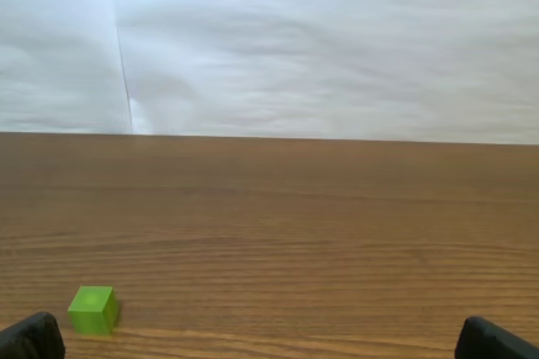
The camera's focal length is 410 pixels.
> left/right distance from the fingertips to the green cube
Give it in centimeters. Digits only. Use signs: + is left.
12.3
> Determine if the end effector, advanced 40 cm along its pointing direction, would still be short of the green cube.
Nope
